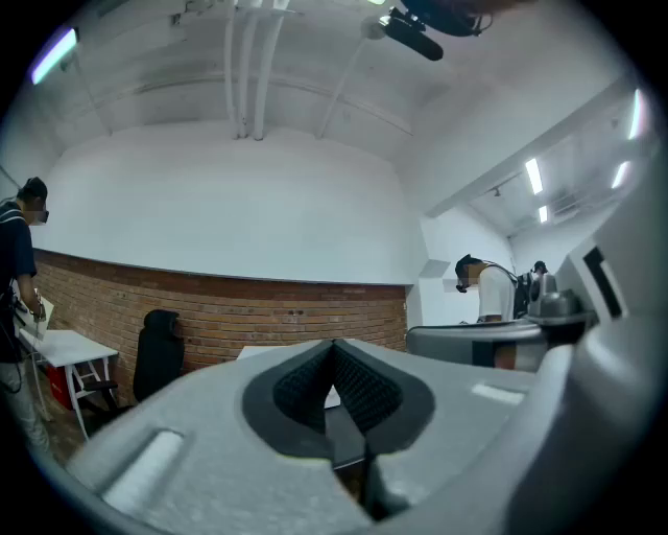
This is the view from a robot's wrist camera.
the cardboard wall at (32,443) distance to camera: not in this picture
distance from camera to the brick wall at (261,308): 1.07 m
